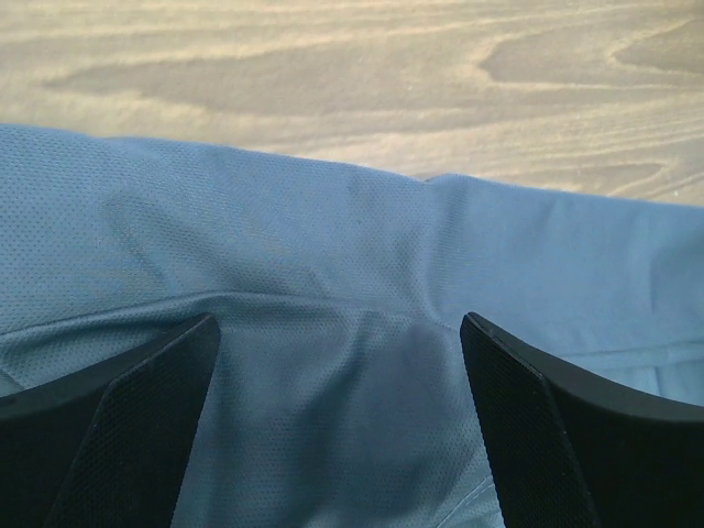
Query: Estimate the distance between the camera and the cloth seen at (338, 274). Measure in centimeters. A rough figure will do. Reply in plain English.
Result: 18 centimetres.
